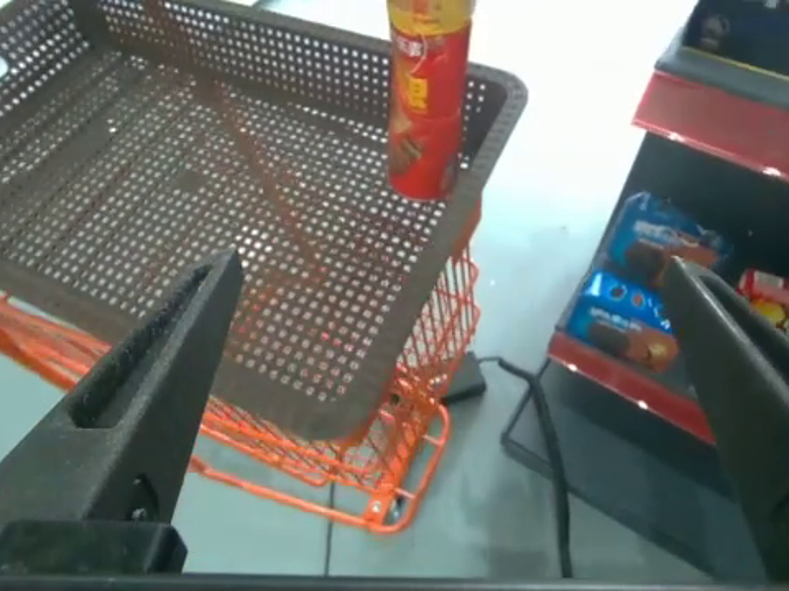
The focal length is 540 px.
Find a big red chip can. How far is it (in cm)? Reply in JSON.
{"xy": [431, 150], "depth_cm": 43.5}
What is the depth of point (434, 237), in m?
0.385
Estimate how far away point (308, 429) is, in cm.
32.2
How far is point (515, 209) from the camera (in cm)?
138.0
